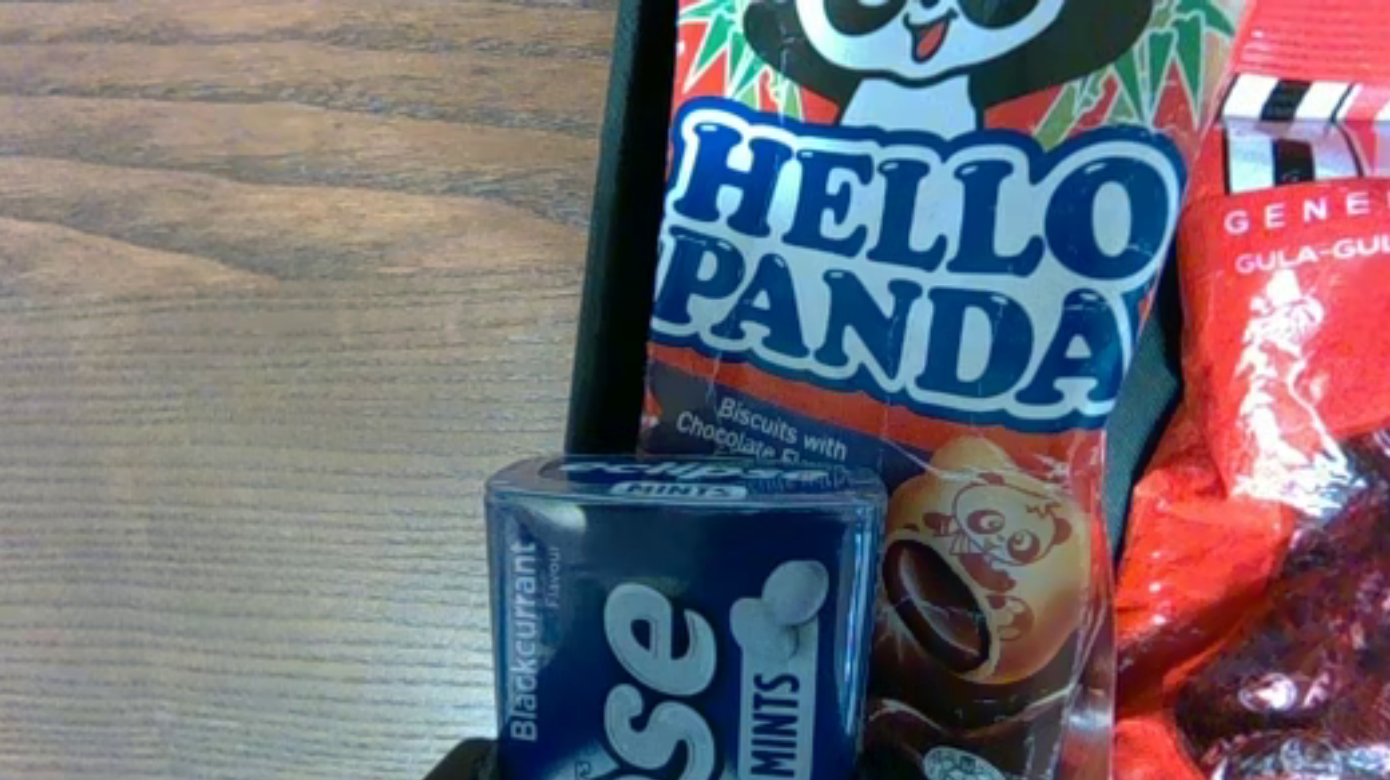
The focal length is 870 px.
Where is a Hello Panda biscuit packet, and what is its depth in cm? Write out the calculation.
Position in the image: (934, 148)
Endpoints: (647, 378), (1101, 448)
Size in pixels = sqrt((1101 - 647)^2 + (448 - 378)^2) = 459 px
Real size ≈ 4.8 cm
Distance from the camera = focal length * real size / size in pixels = 870 * 4.8 / 459 = 9.1 cm
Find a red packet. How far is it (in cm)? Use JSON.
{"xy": [1319, 578], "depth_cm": 14.2}
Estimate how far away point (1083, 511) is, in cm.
8.9
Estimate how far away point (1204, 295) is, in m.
0.14
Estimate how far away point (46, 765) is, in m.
0.21
